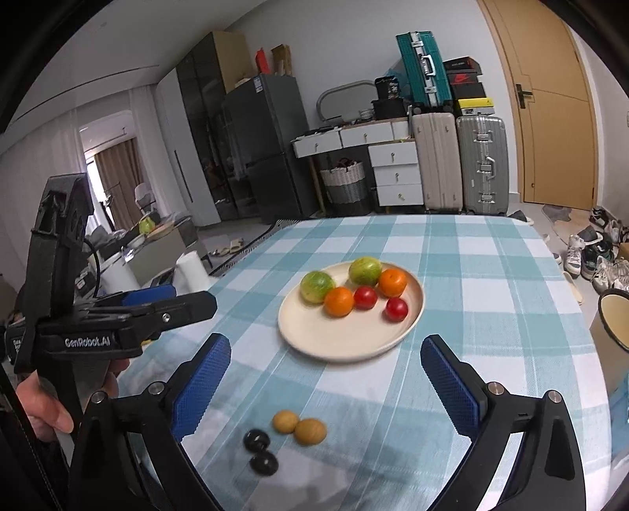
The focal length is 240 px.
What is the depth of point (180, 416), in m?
0.061
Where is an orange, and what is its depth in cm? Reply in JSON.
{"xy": [339, 300], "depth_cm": 31.1}
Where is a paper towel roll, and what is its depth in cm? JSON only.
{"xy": [191, 265], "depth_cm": 63.3}
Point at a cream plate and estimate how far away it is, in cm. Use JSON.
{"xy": [359, 336], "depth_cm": 29.0}
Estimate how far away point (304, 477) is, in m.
0.155
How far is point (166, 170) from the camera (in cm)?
257.9
